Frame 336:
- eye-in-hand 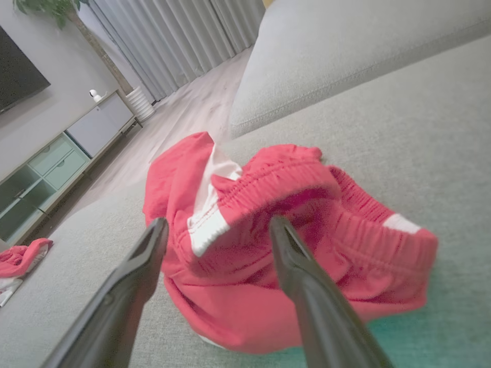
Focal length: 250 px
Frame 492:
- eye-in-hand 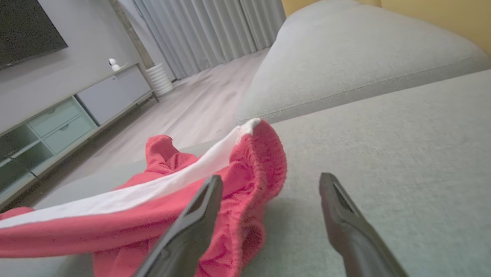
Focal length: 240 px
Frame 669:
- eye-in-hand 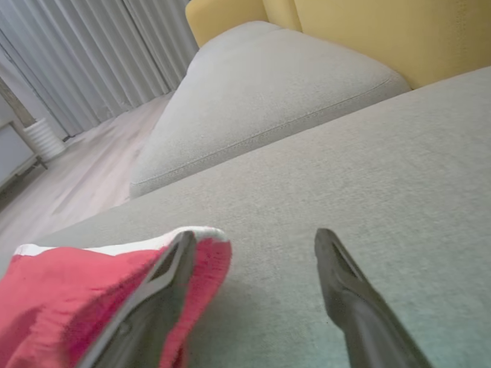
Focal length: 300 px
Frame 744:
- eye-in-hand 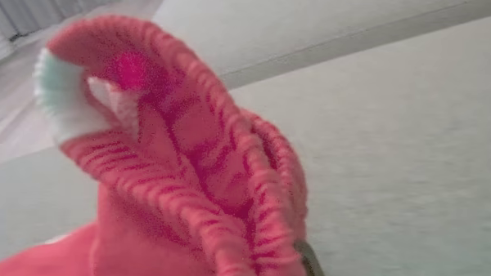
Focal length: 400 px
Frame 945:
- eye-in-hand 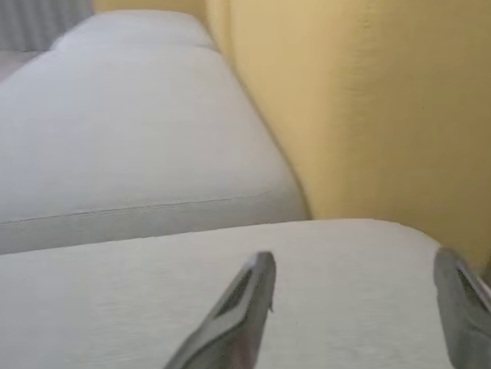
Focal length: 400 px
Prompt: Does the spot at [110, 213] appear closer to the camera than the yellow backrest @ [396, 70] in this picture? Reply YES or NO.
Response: NO.

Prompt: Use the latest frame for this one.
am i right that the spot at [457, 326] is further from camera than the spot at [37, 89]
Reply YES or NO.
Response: NO.

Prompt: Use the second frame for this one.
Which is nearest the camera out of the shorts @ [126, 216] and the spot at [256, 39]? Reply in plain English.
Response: Of the spot at [256, 39] and the shorts @ [126, 216], the one nearer the lens is the shorts @ [126, 216].

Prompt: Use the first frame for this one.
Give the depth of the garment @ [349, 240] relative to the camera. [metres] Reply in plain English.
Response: Judging by eye, the garment @ [349, 240] is 0.12 m from the camera.

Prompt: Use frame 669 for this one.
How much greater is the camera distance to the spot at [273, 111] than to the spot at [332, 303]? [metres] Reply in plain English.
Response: Relative to the camera, the spot at [273, 111] is deeper than the spot at [332, 303] by 0.45 m.

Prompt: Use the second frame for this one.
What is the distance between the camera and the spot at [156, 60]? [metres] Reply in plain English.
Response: Relative to the camera, the spot at [156, 60] sits at a depth of 3.69 m.

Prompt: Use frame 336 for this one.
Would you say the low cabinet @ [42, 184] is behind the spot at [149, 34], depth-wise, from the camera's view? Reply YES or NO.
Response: NO.

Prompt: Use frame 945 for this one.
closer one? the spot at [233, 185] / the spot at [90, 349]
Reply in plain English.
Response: For the spot at [233, 185] versus the spot at [90, 349], closer to the camera is the spot at [90, 349].

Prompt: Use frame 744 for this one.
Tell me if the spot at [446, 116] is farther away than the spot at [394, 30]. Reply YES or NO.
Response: NO.

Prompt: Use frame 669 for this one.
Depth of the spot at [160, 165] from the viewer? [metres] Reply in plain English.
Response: Measured from the camera, the spot at [160, 165] is 0.56 m away.

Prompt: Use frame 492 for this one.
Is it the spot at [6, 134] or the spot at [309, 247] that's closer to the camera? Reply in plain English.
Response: Between the spot at [6, 134] and the spot at [309, 247], the one closer to the camera is the spot at [309, 247].

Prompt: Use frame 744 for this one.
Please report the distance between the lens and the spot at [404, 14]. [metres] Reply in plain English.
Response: The spot at [404, 14] sits 0.48 m from the camera.

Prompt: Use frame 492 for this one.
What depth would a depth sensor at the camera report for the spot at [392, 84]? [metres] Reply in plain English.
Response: The range from the camera to the spot at [392, 84] is 0.45 m.

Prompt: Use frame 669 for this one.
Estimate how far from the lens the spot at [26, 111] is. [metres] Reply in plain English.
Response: Seen from the camera, the spot at [26, 111] lies at a depth of 3.01 m.

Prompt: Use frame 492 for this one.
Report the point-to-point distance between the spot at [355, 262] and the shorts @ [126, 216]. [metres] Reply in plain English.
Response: The 3D distance between the spot at [355, 262] and the shorts @ [126, 216] comes to 0.17 m.

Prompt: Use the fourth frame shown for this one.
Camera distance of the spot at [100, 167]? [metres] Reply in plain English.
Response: Judging by eye, the spot at [100, 167] is 0.10 m from the camera.

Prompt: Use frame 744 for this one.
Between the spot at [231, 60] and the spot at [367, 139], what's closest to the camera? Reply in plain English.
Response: From the camera's viewpoint, the closer of the spot at [231, 60] and the spot at [367, 139] is the spot at [367, 139].

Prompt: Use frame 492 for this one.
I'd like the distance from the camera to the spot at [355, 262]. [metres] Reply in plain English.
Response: Judging by eye, the spot at [355, 262] is 0.06 m from the camera.

